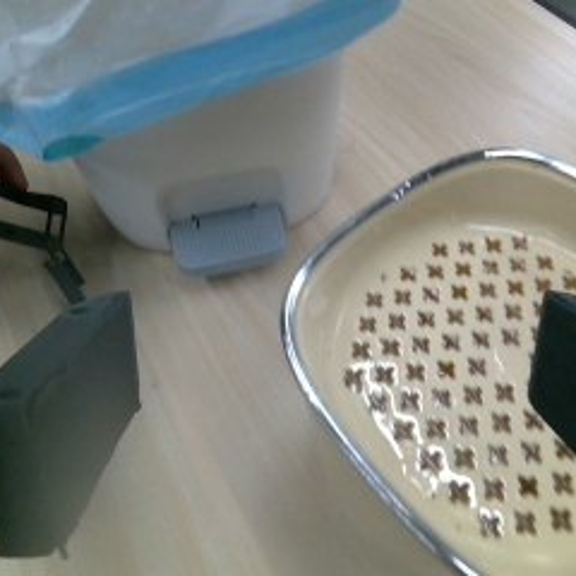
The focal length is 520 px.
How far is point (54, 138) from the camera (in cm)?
19.1
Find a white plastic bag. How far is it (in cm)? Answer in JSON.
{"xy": [73, 70], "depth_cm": 17.9}
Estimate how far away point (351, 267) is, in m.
0.200
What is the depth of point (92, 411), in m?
0.079
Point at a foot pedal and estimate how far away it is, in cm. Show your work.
Pixel: (226, 241)
Edge pixels: (172, 252), (283, 230)
Size in the image = √((283 − 172)² + (252 − 230)²) = 113 px
Real size ≈ 6.7 cm
Distance = focal length × real size / size in the image = 520 × 6.7 / 113 = 30.8 cm
